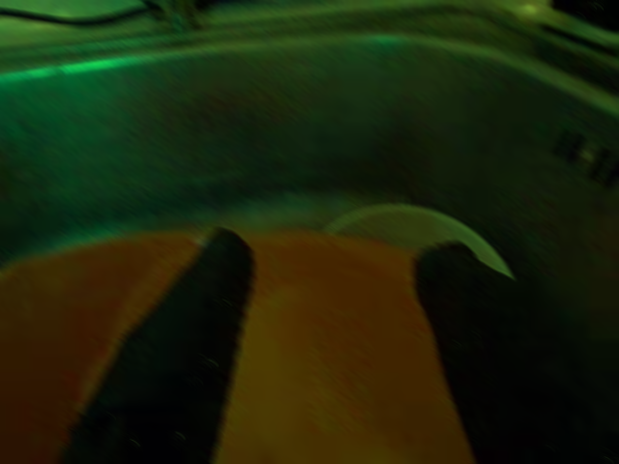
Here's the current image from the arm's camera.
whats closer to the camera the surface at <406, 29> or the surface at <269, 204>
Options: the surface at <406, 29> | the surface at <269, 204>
the surface at <406, 29>
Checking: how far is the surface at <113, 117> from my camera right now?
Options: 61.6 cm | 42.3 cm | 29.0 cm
29.0 cm
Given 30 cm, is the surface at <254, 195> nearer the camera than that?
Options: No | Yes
No
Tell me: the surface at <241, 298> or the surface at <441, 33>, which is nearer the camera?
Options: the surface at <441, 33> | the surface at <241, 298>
the surface at <241, 298>
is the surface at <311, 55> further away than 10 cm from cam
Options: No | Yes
Yes
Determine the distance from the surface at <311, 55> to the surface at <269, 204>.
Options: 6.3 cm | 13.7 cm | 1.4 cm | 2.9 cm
13.7 cm
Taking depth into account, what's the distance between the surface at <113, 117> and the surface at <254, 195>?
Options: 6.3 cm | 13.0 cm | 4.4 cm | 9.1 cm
13.0 cm
